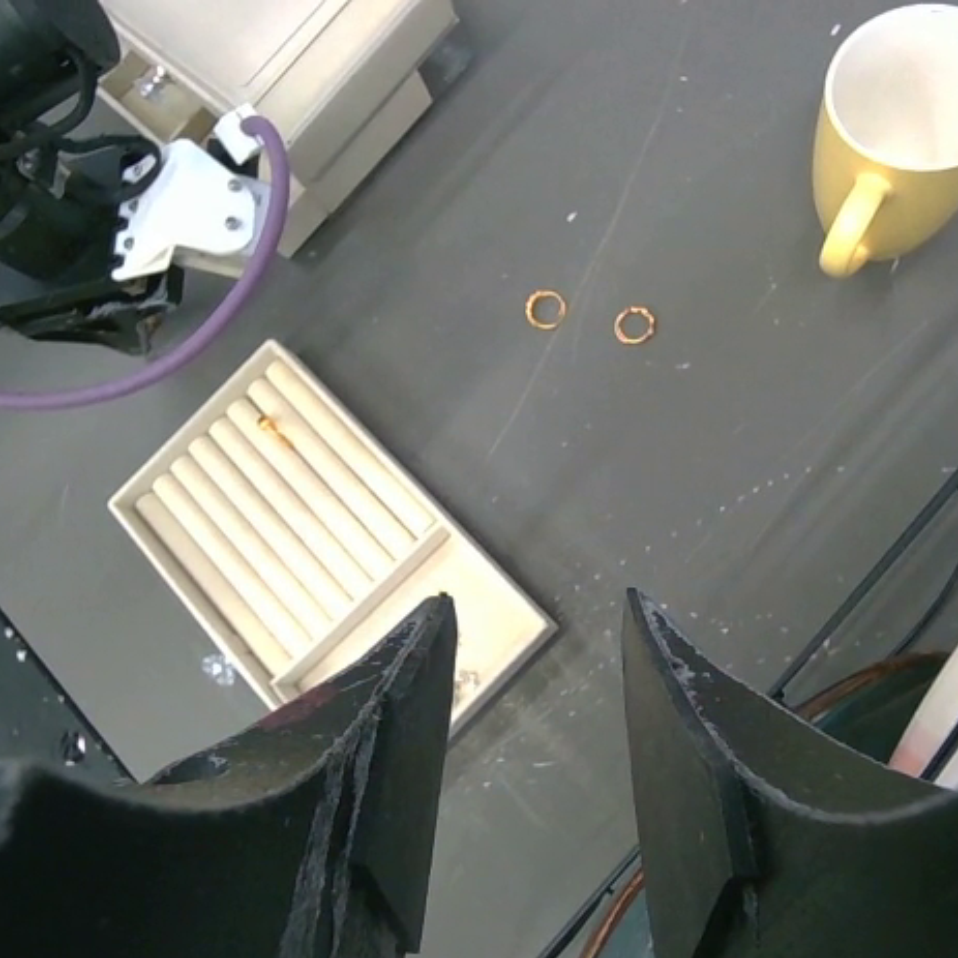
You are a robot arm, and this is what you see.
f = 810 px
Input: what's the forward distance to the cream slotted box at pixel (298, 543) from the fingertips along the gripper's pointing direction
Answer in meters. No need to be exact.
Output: around 0.19 m
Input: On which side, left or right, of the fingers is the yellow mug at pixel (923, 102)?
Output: right
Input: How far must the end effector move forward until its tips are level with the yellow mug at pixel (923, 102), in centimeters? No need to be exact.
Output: around 31 cm
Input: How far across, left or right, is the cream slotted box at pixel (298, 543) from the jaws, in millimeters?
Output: left by 138 mm
